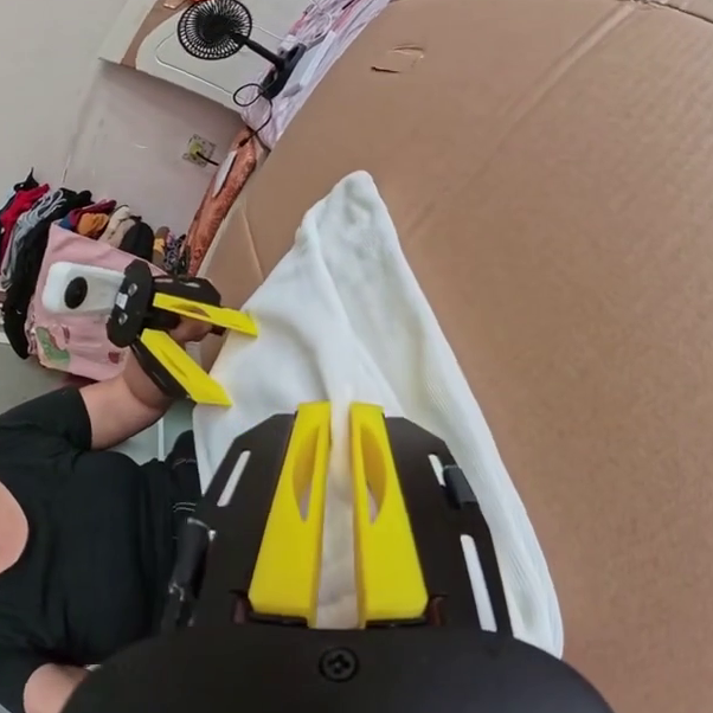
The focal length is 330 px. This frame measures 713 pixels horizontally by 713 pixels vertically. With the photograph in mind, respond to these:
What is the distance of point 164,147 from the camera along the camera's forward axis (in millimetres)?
1476

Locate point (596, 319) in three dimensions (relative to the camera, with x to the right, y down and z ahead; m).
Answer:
(0.167, -0.031, 0.202)

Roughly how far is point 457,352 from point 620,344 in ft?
0.429

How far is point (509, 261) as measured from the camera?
0.263 metres

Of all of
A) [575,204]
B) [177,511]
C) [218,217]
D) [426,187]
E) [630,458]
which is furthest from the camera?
[218,217]

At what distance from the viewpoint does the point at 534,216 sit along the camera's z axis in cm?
25.3

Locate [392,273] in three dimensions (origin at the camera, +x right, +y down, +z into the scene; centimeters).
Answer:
(3.7, -8.5, 33.7)

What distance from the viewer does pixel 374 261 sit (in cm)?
36.0

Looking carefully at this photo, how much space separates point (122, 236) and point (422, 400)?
1841 millimetres

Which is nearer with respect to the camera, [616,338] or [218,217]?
[616,338]

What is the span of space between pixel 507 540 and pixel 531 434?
0.077 metres

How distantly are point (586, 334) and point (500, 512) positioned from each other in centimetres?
13.7

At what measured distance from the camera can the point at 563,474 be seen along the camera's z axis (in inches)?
7.62

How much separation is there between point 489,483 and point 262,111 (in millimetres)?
1438

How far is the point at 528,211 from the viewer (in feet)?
0.846

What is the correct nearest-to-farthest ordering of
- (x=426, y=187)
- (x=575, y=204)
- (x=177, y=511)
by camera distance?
1. (x=575, y=204)
2. (x=426, y=187)
3. (x=177, y=511)

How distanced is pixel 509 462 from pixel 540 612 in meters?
0.109

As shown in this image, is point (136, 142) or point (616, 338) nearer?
point (616, 338)

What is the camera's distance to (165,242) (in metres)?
1.684

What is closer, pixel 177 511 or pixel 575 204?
pixel 575 204

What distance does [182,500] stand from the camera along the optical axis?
1.972 feet

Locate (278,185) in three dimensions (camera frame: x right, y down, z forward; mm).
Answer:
(-167, -386, 697)

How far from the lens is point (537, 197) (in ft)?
0.832
